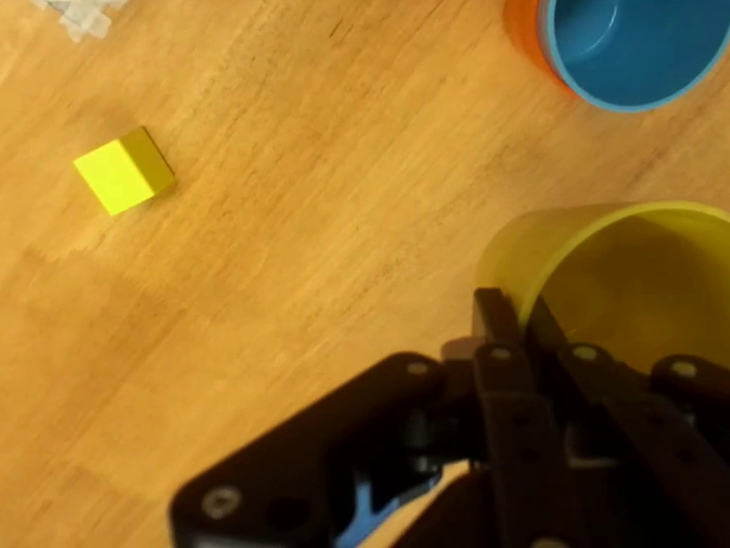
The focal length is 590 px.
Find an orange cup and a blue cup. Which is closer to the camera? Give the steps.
Orange cup: at (525, 23), depth ≈ 27.0 cm
Blue cup: at (633, 38), depth ≈ 29.8 cm
Comparison: 27.0 < 29.8
Closer to the camera: orange cup
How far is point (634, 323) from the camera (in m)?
0.217
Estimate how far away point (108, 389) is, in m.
0.399
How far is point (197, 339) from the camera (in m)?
0.389
